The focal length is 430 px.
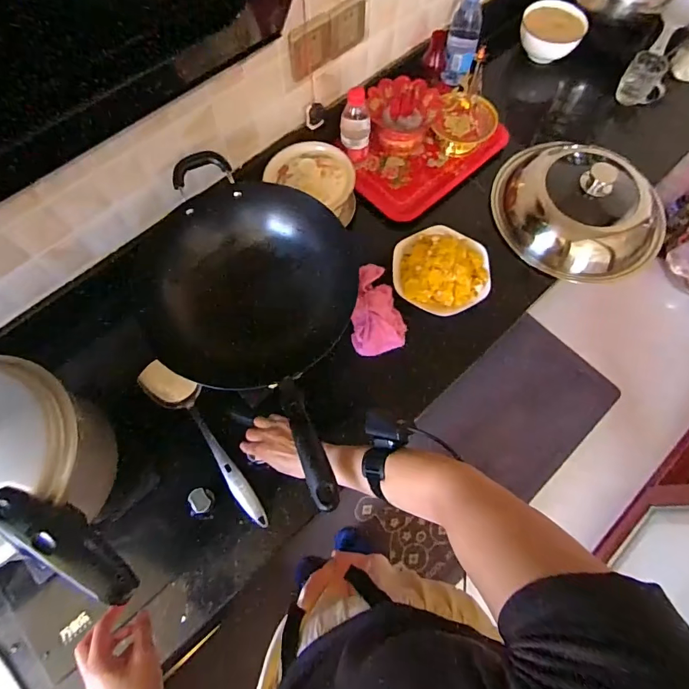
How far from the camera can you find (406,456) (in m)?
0.516

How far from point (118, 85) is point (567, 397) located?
1700 mm

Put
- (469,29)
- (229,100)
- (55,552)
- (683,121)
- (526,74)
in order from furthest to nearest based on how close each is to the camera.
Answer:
(683,121) → (526,74) → (469,29) → (229,100) → (55,552)

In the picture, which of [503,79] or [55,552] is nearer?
[55,552]

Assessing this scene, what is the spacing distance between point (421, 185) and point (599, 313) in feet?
4.310

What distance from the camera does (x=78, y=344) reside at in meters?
0.751

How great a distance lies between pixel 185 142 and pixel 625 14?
1150 millimetres

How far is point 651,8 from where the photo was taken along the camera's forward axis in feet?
3.507

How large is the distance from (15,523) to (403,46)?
1125 mm

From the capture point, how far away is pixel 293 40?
744 millimetres

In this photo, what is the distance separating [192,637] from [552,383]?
152.9cm

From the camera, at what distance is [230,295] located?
0.783 metres

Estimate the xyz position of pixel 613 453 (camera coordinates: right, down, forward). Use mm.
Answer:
(996, 405, 1603)

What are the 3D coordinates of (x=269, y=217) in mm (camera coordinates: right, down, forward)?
(-128, -218, 740)

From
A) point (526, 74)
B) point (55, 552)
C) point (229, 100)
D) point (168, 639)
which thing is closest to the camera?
point (55, 552)

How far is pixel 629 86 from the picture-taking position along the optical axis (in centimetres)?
107.3

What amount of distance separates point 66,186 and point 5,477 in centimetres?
42.0

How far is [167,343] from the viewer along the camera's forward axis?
2.515 feet

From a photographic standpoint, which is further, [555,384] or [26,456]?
[555,384]

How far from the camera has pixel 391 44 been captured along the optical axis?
3.127ft

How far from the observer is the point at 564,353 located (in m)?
1.718

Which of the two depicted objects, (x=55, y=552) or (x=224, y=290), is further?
(x=224, y=290)

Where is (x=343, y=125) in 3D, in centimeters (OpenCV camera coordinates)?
(-0.3, -45.5, 89.7)
